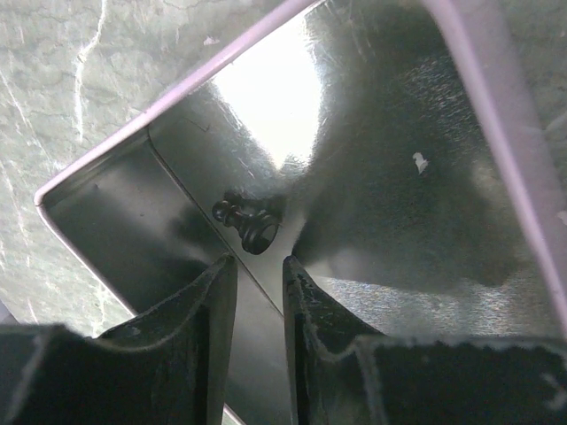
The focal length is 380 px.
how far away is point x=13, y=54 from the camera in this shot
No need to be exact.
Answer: 6 inches
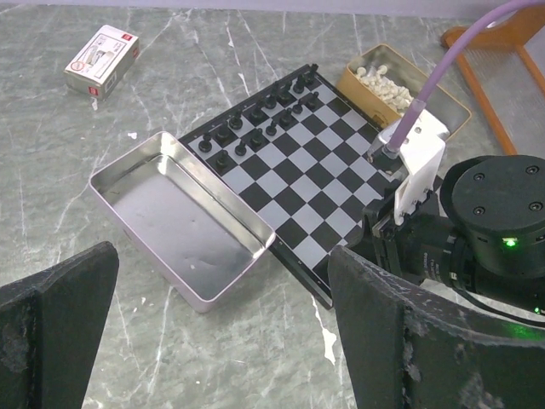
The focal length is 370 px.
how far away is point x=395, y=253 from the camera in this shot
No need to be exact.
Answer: 13 inches
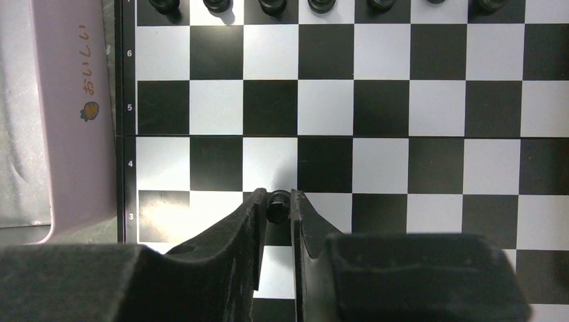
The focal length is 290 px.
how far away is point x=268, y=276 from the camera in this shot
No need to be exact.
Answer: 7 inches
